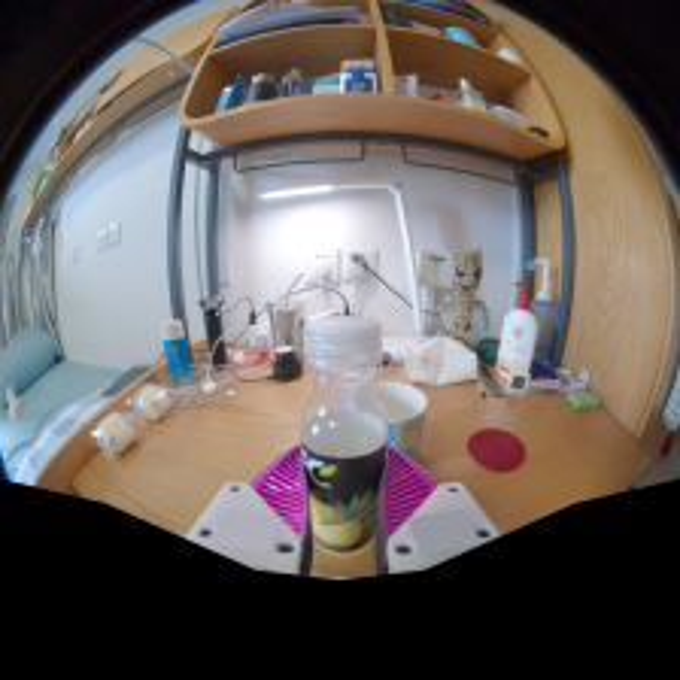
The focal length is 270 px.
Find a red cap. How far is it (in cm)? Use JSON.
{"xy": [523, 302], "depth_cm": 41.2}
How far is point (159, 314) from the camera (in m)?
0.732
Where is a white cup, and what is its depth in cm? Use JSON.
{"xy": [405, 408], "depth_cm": 29.8}
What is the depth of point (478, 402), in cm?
39.4
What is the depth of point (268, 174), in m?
0.573
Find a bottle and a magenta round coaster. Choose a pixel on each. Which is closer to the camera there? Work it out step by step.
Bottle: at (344, 447), depth: about 10.2 cm
Magenta round coaster: at (493, 450), depth: about 27.5 cm
Compare the depths: 10.2 < 27.5
Closer: bottle
